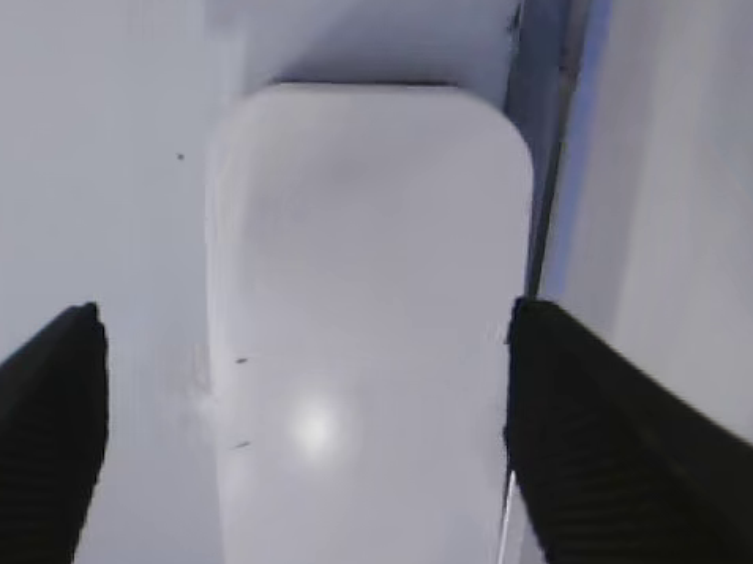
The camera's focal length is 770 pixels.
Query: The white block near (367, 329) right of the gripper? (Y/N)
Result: Y
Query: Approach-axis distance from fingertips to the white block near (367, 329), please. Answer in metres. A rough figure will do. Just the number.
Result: 0.03
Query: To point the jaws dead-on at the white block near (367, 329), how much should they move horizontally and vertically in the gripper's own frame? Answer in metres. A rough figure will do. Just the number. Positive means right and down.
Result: (0.01, 0.02)
